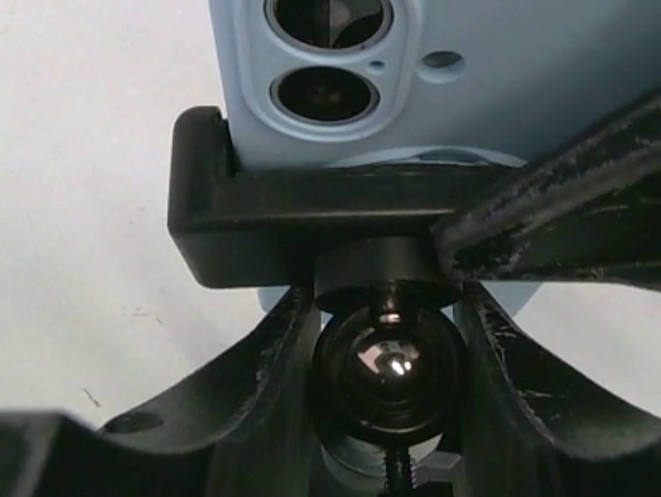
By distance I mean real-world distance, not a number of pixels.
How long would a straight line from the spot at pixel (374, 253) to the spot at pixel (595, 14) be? Around 0.054 m.
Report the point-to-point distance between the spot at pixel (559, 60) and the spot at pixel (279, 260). Around 0.061 m.
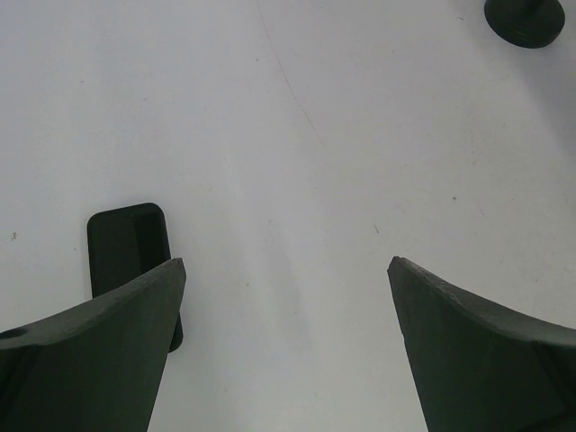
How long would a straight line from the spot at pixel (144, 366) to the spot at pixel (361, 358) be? Around 0.270 m.
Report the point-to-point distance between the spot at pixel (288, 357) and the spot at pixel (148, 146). Around 0.273 m.
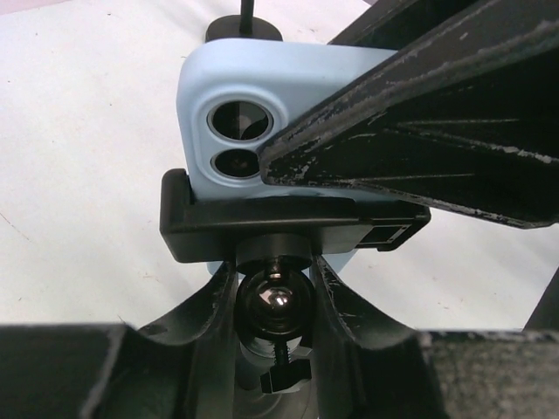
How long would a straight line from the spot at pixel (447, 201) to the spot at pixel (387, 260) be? Around 0.247 m.
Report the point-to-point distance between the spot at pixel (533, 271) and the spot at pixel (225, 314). Around 0.391 m.
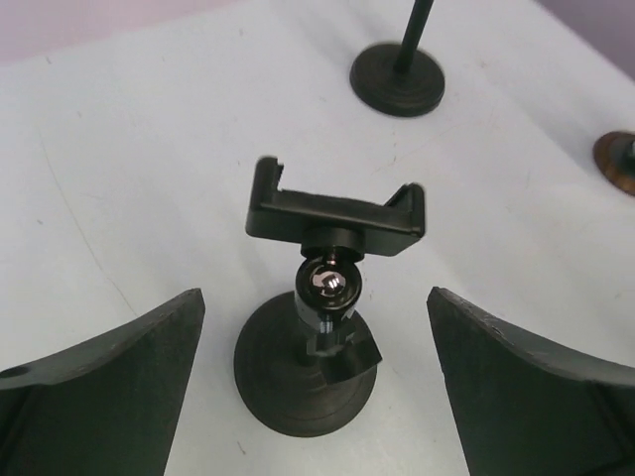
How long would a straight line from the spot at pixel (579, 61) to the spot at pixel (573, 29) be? Around 0.130 m.
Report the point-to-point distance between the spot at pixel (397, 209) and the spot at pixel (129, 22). Around 0.457 m.
